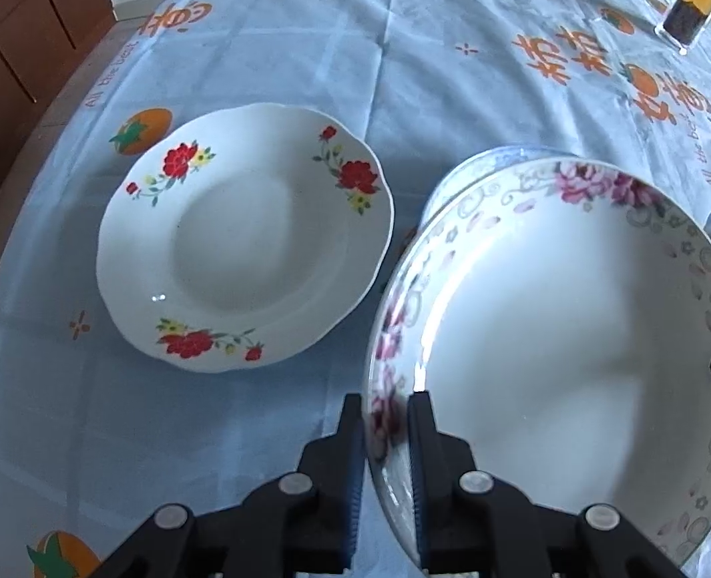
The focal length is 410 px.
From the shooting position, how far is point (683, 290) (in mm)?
138

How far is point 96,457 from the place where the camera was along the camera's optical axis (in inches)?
7.67

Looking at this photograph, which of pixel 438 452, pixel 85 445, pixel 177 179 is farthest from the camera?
pixel 177 179

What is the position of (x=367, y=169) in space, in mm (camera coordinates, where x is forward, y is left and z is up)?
(232, -6, 70)

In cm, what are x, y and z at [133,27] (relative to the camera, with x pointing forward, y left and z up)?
(168.4, 127.4, 146.0)

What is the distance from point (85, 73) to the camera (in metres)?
1.546

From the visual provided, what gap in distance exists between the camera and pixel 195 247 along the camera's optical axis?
9.52 inches

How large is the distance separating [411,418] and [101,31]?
2.616 meters

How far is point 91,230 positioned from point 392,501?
273 mm

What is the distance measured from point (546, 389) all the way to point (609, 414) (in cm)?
3.4

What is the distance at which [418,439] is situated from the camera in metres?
0.093

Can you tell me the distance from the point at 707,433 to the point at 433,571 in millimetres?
154

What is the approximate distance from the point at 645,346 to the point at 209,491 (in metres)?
0.228

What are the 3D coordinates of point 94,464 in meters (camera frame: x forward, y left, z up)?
(0.193, 0.160, -0.103)

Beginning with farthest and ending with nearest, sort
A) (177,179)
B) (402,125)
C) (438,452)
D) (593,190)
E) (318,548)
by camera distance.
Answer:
1. (402,125)
2. (177,179)
3. (593,190)
4. (438,452)
5. (318,548)

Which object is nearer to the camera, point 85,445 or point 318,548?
point 318,548

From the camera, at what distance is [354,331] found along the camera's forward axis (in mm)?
224

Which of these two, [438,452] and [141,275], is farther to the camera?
[141,275]

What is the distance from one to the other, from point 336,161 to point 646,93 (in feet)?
1.171

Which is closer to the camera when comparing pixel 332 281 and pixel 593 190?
pixel 593 190

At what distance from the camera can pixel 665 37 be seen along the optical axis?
0.377 metres

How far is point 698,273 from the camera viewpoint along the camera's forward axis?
133 mm

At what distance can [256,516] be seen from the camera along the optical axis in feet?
0.217
